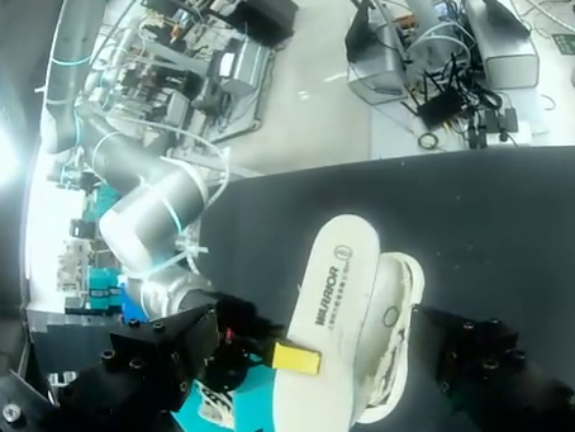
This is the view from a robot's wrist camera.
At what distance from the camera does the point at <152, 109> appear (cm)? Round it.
289 cm

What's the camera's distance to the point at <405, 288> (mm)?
286 mm

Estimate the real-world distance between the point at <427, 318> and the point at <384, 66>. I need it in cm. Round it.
104 cm

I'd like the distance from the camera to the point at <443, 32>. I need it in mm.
664 mm

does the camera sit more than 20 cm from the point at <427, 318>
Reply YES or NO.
NO

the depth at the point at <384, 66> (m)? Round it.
0.86 m

